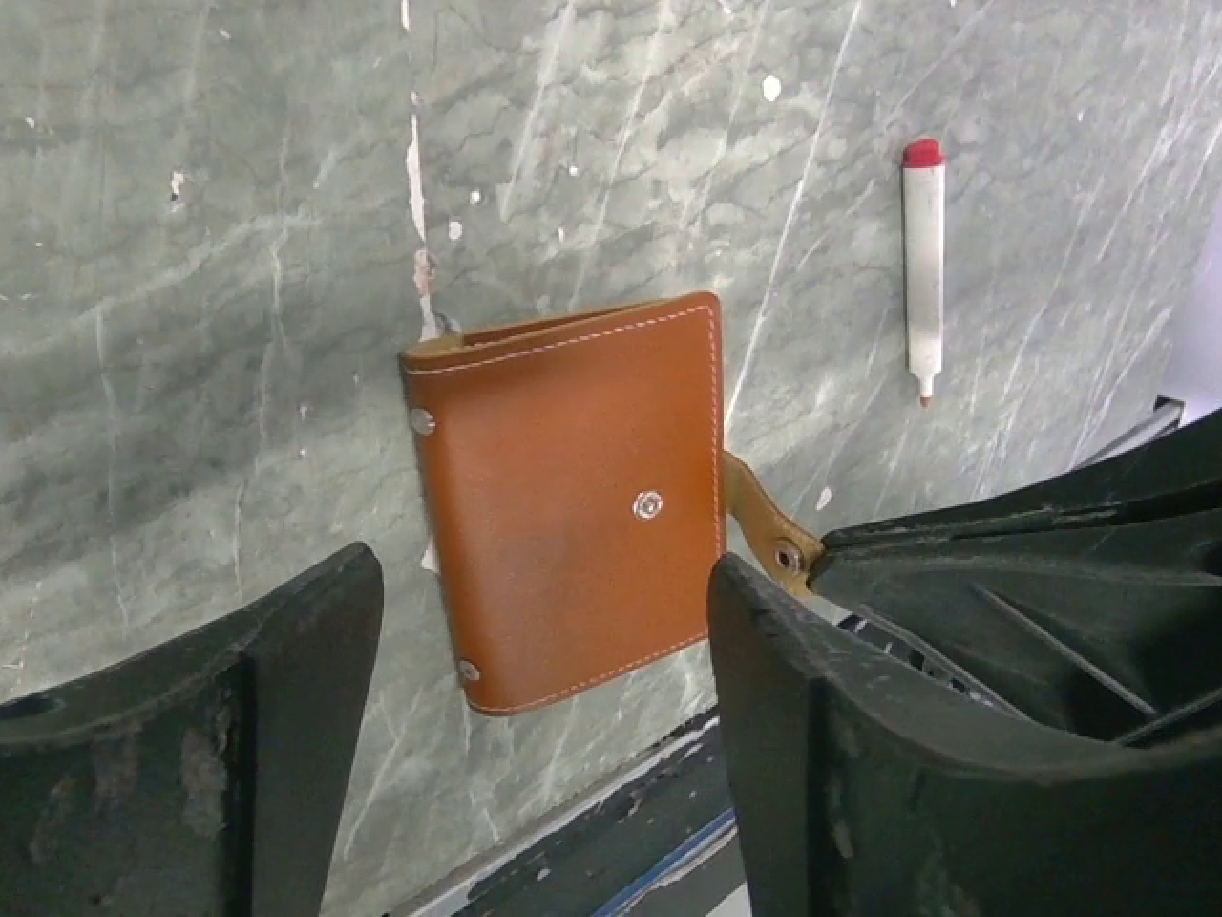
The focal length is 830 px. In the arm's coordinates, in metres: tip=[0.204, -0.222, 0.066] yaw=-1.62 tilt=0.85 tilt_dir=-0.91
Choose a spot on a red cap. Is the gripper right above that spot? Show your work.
Red cap: at (925, 157)
Going straight down, the gripper lands at: (379, 464)
Error right in the image: about 0.207 m
Error up in the image: about 0.068 m
Image right, in the arm's axes = (cos(yaw), sin(yaw)) = (cos(-1.62), sin(-1.62)) = (-0.049, -0.999)
Image up, in the arm's axes = (-sin(yaw), cos(yaw)) = (0.999, -0.049)
Move = error right * image right + error up * image up = 0.207 * (-0.049, -0.999) + 0.068 * (0.999, -0.049) = (0.058, -0.210) m
Target = tip + move = (0.204, -0.222) + (0.058, -0.210) = (0.262, -0.432) m
Distance to move = sqrt(0.058^2 + (-0.210)^2) = 0.218 m
Lined up (within 0.02 m)? 0.218 >= 0.02, so no
